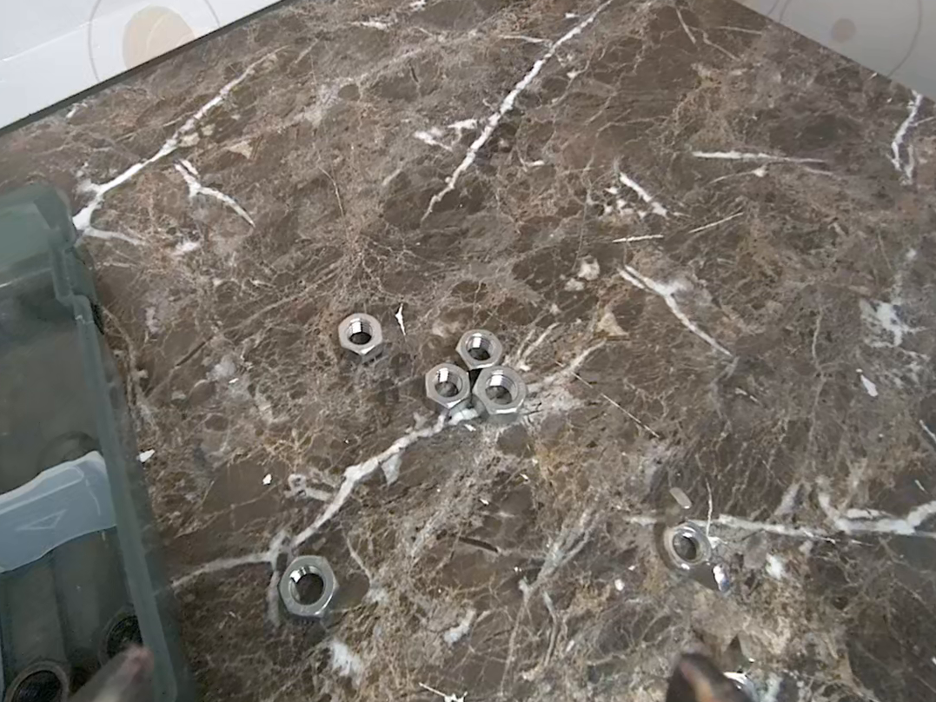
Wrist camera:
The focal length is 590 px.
**From the camera's view, is my hand to the left of the stray nut at (448, 380)? Yes or no?**
yes

**Answer right or left: which side of the silver nut at (361, 329) is the gripper on in the image?**
right

